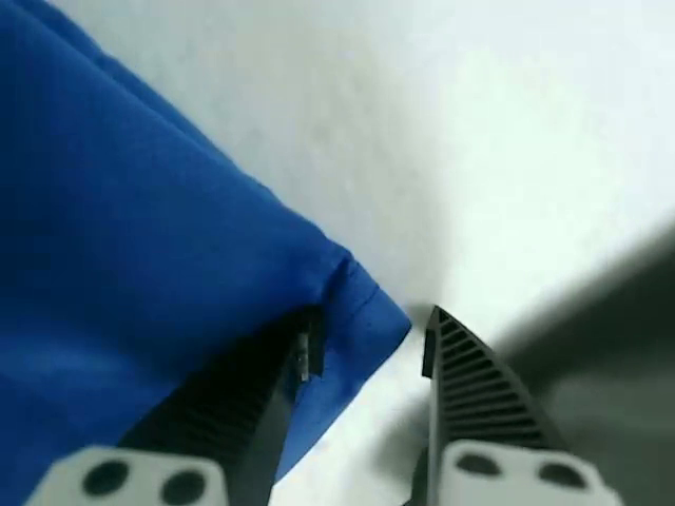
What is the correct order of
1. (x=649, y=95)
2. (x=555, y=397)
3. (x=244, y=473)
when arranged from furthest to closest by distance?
(x=555, y=397) > (x=649, y=95) > (x=244, y=473)

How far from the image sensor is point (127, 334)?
126 millimetres

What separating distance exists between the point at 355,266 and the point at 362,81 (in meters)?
0.04

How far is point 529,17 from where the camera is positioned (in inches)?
3.77

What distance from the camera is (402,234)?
11.0cm

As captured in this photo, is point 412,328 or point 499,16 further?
point 412,328

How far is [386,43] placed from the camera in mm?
97

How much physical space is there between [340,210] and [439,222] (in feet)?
0.07

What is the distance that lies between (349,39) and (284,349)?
67 mm

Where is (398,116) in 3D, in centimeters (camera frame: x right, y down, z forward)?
(1.4, -2.7, 10.1)

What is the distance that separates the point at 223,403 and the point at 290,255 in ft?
0.13

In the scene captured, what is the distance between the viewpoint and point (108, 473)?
7.3 centimetres

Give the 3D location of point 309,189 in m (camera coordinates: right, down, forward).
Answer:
(-0.005, -0.013, 0.106)

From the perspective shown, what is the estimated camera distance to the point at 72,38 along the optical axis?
0.315ft

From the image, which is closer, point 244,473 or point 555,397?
point 244,473

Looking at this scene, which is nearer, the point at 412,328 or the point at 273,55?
the point at 273,55

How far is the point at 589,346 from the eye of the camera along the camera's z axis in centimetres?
12.6

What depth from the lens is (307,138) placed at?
4.01 inches

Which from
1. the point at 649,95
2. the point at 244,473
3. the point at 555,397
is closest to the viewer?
the point at 244,473

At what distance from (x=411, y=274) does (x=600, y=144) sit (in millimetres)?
50

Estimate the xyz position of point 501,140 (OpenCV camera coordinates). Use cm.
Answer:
(3.7, -2.3, 10.4)

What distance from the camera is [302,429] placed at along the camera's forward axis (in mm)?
132
